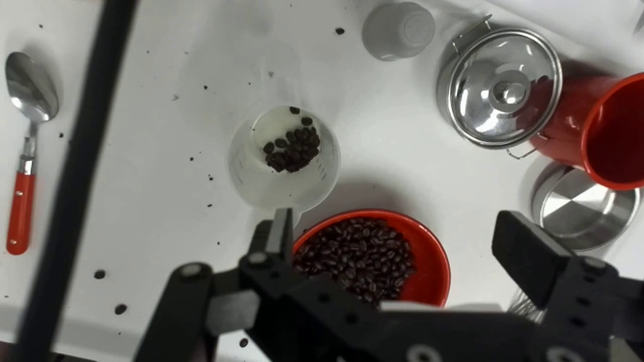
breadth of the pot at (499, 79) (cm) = 10
